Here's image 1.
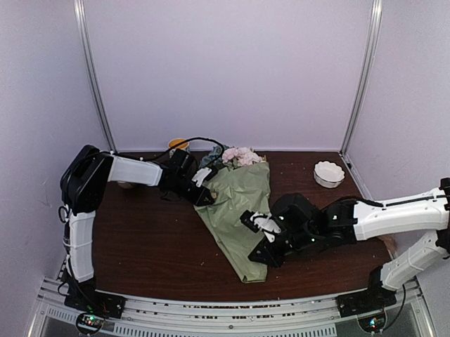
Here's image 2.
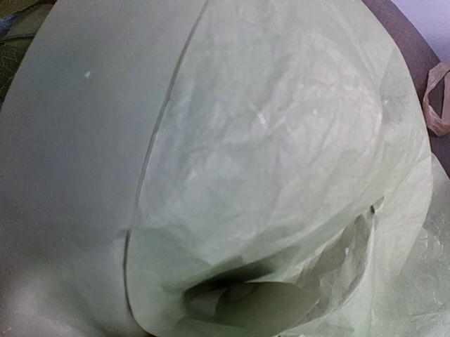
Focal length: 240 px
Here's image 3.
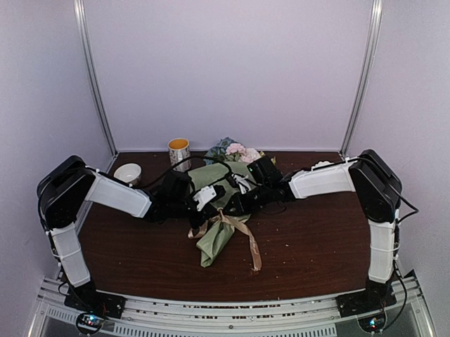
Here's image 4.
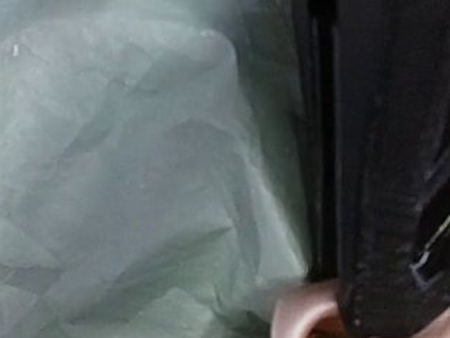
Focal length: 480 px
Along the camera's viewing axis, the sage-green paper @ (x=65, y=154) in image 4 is 10.7 centimeters out.
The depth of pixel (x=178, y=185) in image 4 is 10.4 centimeters.
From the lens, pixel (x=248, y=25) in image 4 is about 10.8 centimeters away.
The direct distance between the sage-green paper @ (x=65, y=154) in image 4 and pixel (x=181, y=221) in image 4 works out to 3.1 centimeters.
